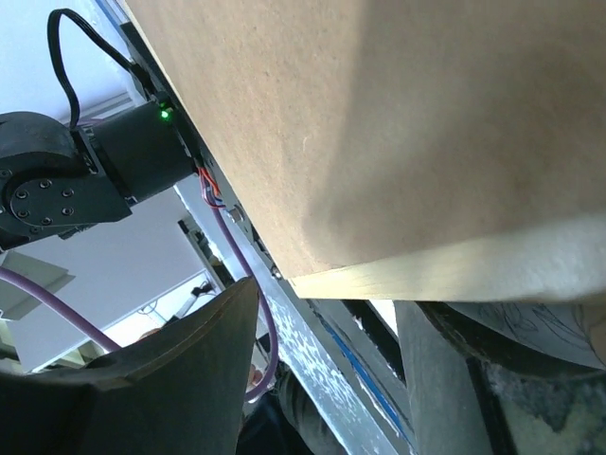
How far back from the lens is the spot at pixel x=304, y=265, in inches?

~7.6 inches

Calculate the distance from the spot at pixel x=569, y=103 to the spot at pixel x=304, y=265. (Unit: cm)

~14.4 centimeters

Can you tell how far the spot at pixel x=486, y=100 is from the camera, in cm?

~7.0 centimeters

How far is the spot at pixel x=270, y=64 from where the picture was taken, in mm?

~129 millimeters

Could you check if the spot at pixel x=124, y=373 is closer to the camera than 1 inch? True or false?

false

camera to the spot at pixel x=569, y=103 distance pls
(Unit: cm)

~5.8 centimeters

